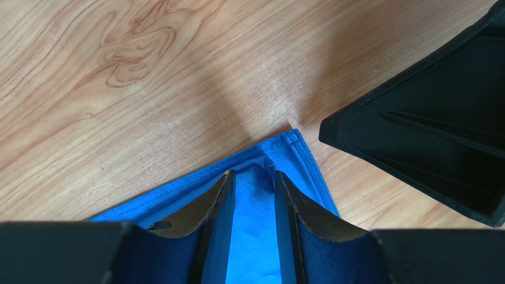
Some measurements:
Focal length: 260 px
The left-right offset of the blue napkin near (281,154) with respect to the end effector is 16 millimeters right.
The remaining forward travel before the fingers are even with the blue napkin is 17 millimeters.
